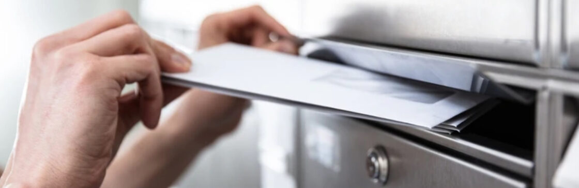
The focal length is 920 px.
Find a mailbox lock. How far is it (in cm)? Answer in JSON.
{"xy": [377, 164], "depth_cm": 50.4}
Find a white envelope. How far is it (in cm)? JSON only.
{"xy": [321, 87], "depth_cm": 49.2}
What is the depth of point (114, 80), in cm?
53.1
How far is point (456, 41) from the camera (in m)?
0.43
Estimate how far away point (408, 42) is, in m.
0.47
